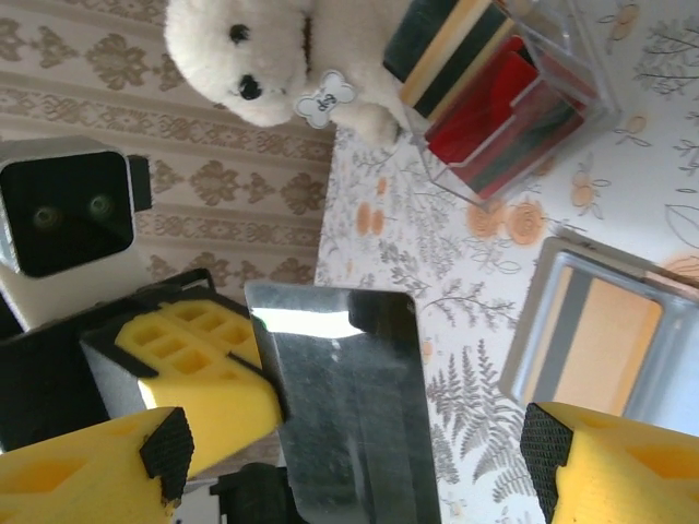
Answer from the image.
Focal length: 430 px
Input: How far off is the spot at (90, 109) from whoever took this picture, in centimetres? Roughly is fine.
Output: 55 cm
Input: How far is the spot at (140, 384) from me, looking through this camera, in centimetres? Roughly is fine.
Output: 12 cm
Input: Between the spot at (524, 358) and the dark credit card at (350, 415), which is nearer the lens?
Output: the dark credit card at (350, 415)
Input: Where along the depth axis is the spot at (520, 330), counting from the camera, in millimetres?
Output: 258 mm
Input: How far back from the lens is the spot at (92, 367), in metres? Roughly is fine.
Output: 0.14 m
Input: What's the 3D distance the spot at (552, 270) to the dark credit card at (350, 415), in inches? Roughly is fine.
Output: 7 in
